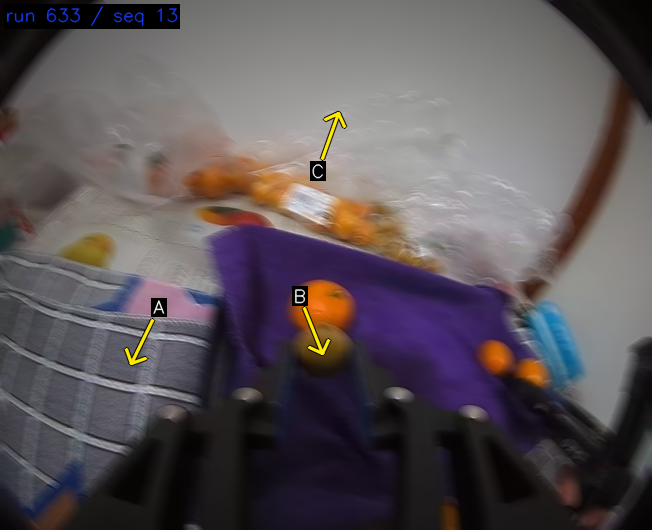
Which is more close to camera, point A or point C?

Point A.

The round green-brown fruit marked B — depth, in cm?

10.5 cm.

